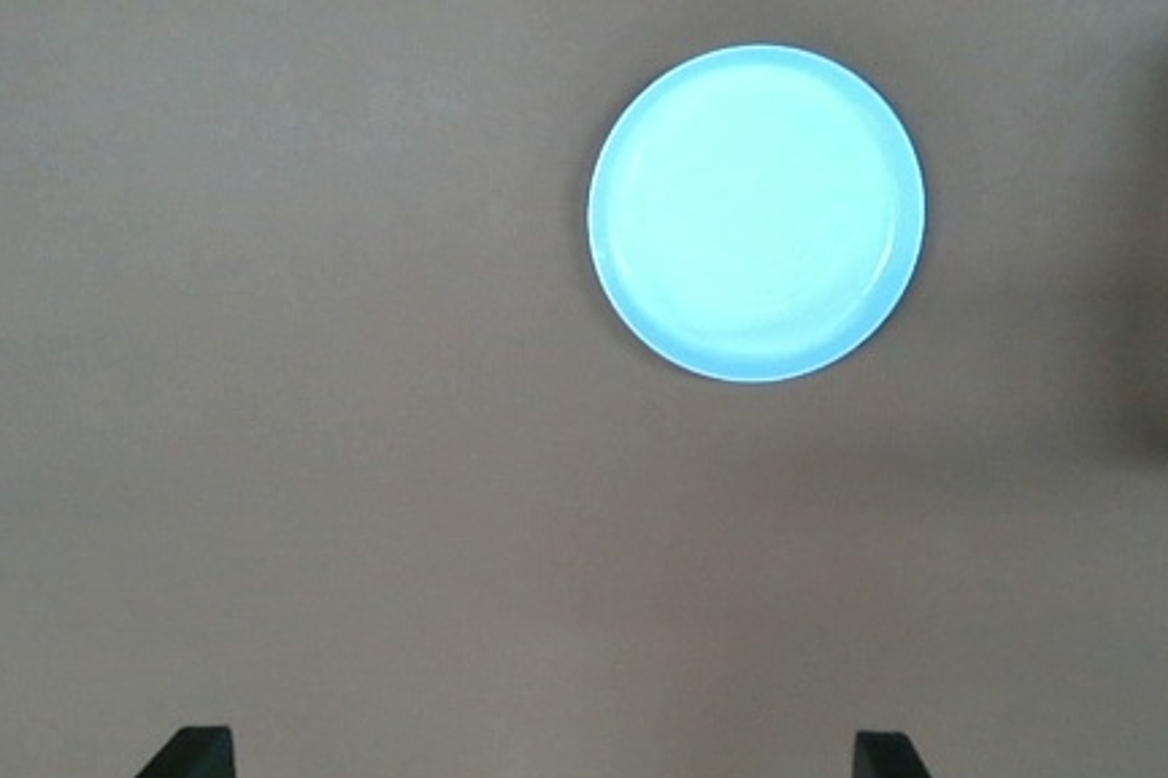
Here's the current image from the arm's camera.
Does the light blue plate at (758, 187) fit in 50 cm of space side to side?
yes
Please report the distance between the lens and the light blue plate at (758, 187). Reply in plain English.
In camera coordinates, the light blue plate at (758, 187) has a depth of 59.1 cm.
